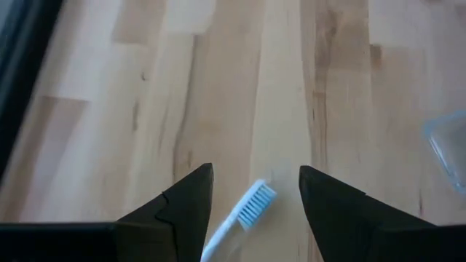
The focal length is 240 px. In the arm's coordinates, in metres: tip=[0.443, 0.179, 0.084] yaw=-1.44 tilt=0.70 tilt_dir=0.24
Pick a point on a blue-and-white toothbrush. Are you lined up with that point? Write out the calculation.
Blue-and-white toothbrush: pixel (250, 208)
Spot straight below the gripper: (257, 186)
Gap right in the picture: about -0.005 m
Gap up in the picture: about -0.014 m
Picture right, in the arm's axes = (cos(yaw), sin(yaw)) = (cos(-1.44), sin(-1.44)) = (0.130, -0.991)
Picture up, in the arm's axes = (-sin(yaw), cos(yaw)) = (0.991, 0.130)
Move = gap right * picture right + gap up * picture up = -0.005 * (0.130, -0.991) + (-0.014) * (0.991, 0.130) = (-0.015, 0.003) m
New position = tip + move = (0.443, 0.179) + (-0.015, 0.003) = (0.428, 0.182) m
Length of the move = sqrt((-0.015)^2 + 0.003^2) = 0.015 m
Lined up (within 0.02 m)? 0.015 < 0.02, so yes
